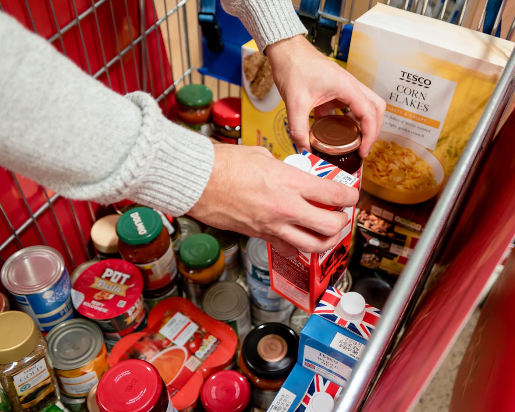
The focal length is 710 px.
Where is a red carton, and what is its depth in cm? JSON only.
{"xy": [313, 266], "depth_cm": 73.8}
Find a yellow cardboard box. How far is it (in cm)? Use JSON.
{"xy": [265, 114], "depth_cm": 97.7}
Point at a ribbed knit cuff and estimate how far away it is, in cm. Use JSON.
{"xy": [167, 162], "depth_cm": 67.7}
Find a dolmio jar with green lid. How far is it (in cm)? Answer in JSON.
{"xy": [147, 248], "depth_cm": 93.1}
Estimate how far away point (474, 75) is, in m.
0.790
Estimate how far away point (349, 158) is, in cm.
75.4
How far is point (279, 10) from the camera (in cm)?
83.9
